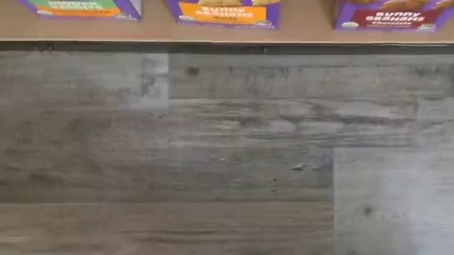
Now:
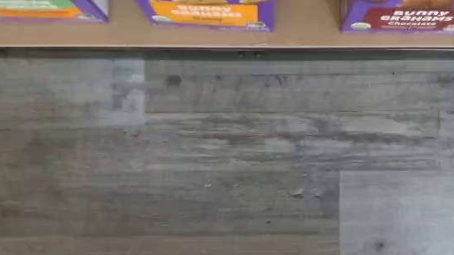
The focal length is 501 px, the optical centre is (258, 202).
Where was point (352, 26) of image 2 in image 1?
[343, 25]
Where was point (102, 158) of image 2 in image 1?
[133, 137]
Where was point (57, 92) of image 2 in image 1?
[95, 80]
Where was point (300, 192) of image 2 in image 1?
[300, 166]
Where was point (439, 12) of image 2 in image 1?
[412, 14]
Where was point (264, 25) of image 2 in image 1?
[270, 23]
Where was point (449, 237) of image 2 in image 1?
[425, 203]
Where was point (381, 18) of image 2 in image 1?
[366, 18]
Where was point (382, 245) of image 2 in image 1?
[370, 210]
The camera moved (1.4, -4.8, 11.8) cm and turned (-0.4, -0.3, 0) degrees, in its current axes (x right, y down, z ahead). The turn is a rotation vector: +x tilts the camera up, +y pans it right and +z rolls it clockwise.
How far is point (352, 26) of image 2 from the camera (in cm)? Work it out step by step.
Same point in image 1: (343, 25)
Lens distortion: small
With the camera's turn undone = (343, 25) rotated by (0.4, 0.3, 0) degrees = (346, 21)
Parallax in x = 346 − 352 = -6 px, too small to triangulate
Estimated depth ≈ 54.5 cm
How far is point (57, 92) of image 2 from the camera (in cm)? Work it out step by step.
Same point in image 1: (95, 80)
Lens distortion: small
With the camera's turn undone = (95, 80) rotated by (0.4, 0.3, 0) degrees = (98, 76)
Parallax in x = 98 − 57 = 41 px
Pixels from centre = 98 − 258 = -160 px
Depth = (focal length × move right − pixels from centre × move ahead) ÷ parallax = (501 × 1.4 − (-160) × 11.8) ÷ 41 = (701.4 − (-1888)) ÷ 41 = 2589.4 ÷ 41 = 63.2 cm
